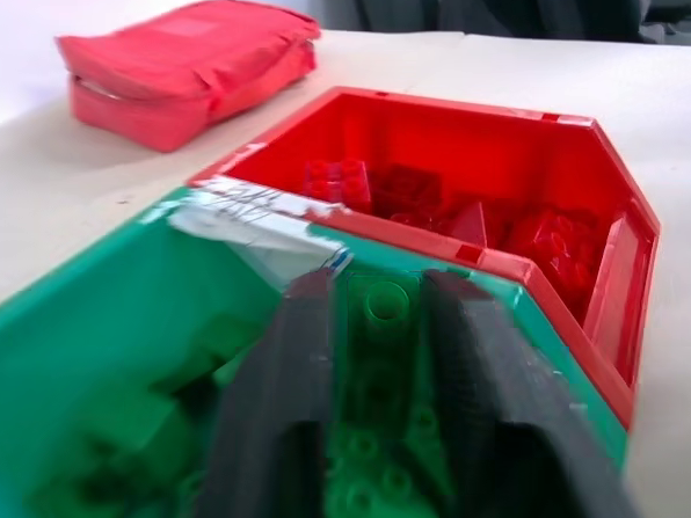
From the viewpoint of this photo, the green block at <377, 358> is 103 mm away.
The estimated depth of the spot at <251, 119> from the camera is 473 mm.
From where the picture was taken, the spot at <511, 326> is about 70 mm away.
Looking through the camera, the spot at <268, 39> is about 464 mm away.
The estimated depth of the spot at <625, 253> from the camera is 193 mm.
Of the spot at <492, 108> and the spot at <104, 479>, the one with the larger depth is the spot at <492, 108>.
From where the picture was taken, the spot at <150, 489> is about 155 mm away.
